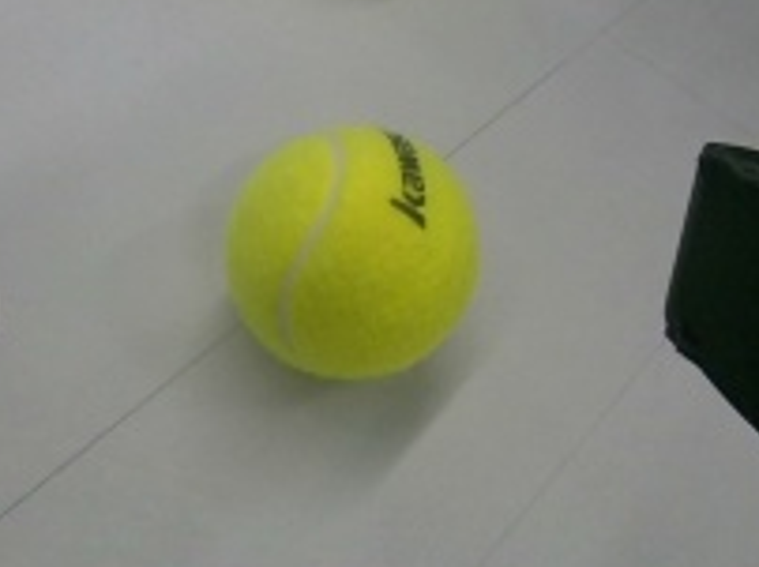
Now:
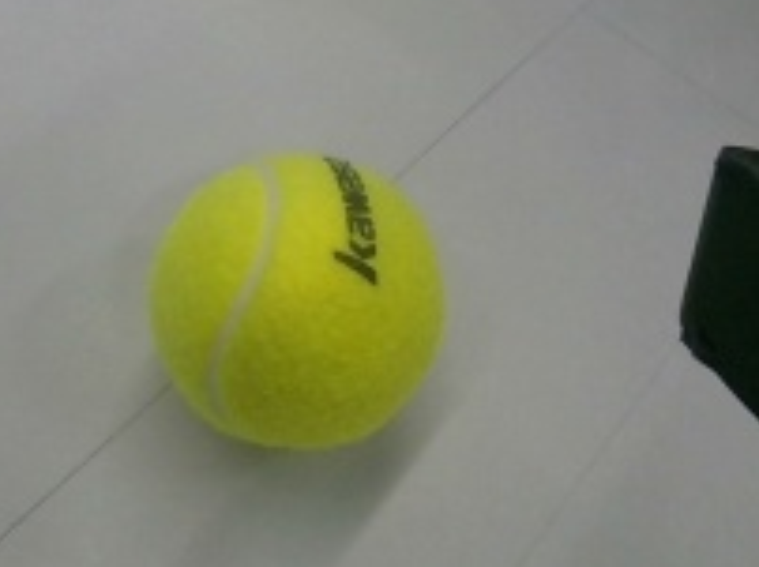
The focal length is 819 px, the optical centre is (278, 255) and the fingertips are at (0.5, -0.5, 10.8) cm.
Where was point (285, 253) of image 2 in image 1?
[350, 197]
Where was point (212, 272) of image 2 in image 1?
[286, 212]
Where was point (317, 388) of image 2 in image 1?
[372, 313]
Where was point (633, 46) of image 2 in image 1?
[647, 66]
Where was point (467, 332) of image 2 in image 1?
[494, 300]
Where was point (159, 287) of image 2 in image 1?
[236, 230]
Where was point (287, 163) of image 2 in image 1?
[350, 131]
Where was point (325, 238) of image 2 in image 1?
[383, 188]
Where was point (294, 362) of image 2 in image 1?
[354, 289]
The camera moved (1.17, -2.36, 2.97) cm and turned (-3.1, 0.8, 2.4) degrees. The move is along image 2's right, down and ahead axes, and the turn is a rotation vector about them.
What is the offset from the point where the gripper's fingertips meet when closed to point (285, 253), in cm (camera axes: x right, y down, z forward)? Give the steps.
In image 1: (350, 197)
Lens distortion: small
Corrected for the turn = (350, 197) rotated by (3.1, -0.8, -2.4) degrees = (335, 150)
Shift in y = 150 - 253 = -103 px
Pixels from centre = 150 - 255 = -105 px
Depth = (focal length × move down - pixels from centre × move ahead) / shift = (819 × (-2.36) - (-105) × 2.97) / (-103) = (-1932.84 - (-311.85)) / (-103) = -1620.99 / (-103) = 15.7 cm
Right of the camera = (x - centre x) × depth / focal length = (285 - 278) × 15.7 / 819 = 0.1 cm
Down from the camera = (y - centre y) × depth / focal length = (253 - 255) × 15.7 / 819 = 0.0 cm
Offset = (right, down, depth) - fingertips = (0.1, 0.0, 15.7) - (0.5, -0.5, 10.8) = (-0.4, 0.5, 4.9) cm
If I closed now, would that point be between the fingertips? no
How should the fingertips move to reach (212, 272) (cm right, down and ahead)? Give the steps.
In image 1: (286, 212)
Lens distortion: small
Corrected for the turn = (286, 212) rotated by (3.1, -0.8, -2.4) degrees = (272, 167)
Shift in y = 167 - 272 = -105 px
Pixels from centre = 167 - 255 = -88 px
Depth = (focal length × move down - pixels from centre × move ahead) / shift = (819 × (-2.36) - (-88) × 2.97) / (-105) = (-1932.84 - (-261.36)) / (-105) = -1671.48 / (-105) = 15.9 cm
Right of the camera = (x - centre x) × depth / focal length = (212 - 278) × 15.9 / 819 = -1.3 cm
Down from the camera = (y - centre y) × depth / focal length = (272 - 255) × 15.9 / 819 = 0.3 cm
Offset = (right, down, depth) - fingertips = (-1.3, 0.3, 15.9) - (0.5, -0.5, 10.8) = (-1.8, 0.8, 5.1) cm
If I closed now, would that point be between the fingertips? no
